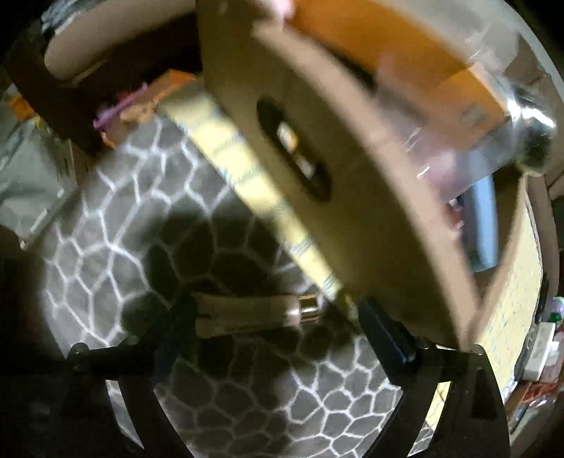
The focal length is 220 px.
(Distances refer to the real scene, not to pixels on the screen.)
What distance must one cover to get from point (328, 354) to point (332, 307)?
3.8cm

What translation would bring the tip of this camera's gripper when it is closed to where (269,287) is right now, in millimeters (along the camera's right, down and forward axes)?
(-6, -1, 14)

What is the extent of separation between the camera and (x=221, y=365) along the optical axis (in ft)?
0.427

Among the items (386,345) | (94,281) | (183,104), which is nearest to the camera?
(386,345)

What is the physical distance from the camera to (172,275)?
13.4 centimetres

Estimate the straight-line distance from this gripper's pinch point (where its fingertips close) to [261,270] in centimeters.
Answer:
2.2

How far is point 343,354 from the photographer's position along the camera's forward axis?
0.143 m

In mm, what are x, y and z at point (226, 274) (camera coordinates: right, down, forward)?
(-33, 26, 139)

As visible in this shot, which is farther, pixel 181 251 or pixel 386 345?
pixel 181 251

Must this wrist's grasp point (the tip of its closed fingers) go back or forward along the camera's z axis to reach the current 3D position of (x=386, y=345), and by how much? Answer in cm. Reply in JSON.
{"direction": "back", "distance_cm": 5.2}

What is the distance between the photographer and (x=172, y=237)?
13.7 centimetres

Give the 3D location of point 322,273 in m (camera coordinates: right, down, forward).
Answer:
(0.031, 0.027, 0.149)

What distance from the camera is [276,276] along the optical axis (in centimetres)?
14.4

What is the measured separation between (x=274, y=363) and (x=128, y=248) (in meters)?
0.133

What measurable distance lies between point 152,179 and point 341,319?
174 mm

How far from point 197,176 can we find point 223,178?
20 millimetres

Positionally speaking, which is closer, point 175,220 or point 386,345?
point 386,345

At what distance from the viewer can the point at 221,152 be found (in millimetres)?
151

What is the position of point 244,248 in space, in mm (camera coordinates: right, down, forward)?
(-21, 9, 144)

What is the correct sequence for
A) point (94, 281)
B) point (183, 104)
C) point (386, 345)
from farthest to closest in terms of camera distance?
point (183, 104) → point (94, 281) → point (386, 345)

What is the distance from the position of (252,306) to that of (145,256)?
8.2 centimetres

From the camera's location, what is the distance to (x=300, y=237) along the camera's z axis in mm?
150

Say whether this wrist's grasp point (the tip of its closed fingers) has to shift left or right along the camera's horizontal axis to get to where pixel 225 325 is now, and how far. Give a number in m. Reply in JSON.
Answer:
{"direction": "left", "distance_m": 0.033}

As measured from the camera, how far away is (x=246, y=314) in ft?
0.426

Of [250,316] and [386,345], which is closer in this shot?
[386,345]

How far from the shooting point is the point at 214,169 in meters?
0.148

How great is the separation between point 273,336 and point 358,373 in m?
0.081
